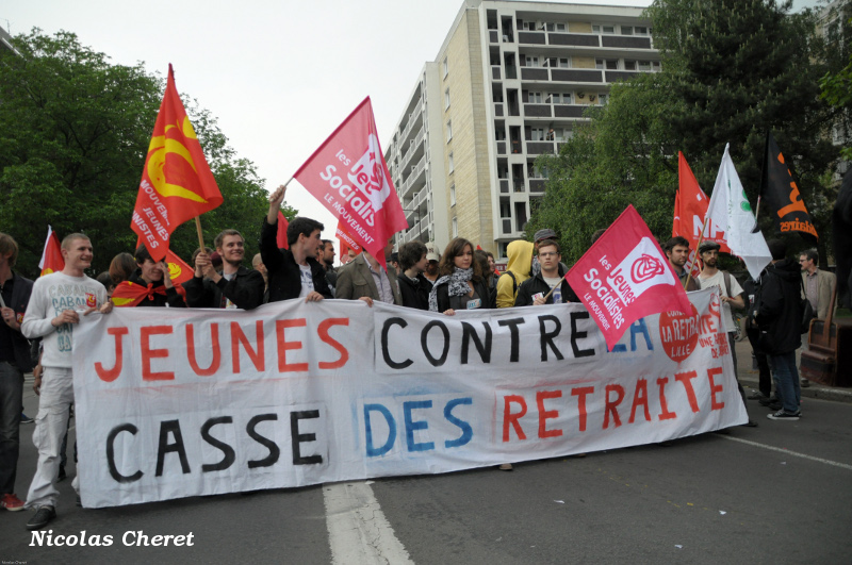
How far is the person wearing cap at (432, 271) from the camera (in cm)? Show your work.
Opposite edges: (435, 258), (427, 292)
True span: about 35.9 cm
Span in the image = sqrt((435 - 427)^2 + (292 - 258)^2) = 35 px
Focal length: about 640 px
Distance = focal length * true span / span in the image = 640 * 35.9 / 35 = 656.5 cm
